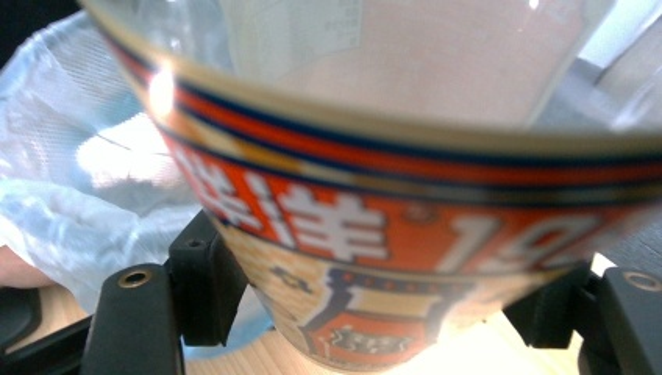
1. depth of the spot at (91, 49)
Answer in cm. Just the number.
24.5
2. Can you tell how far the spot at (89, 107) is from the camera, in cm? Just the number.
25.4
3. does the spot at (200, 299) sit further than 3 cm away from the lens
Yes.
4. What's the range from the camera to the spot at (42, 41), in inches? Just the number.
8.6
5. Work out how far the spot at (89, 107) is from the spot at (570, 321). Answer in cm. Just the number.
30.9
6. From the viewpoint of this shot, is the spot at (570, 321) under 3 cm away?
No.
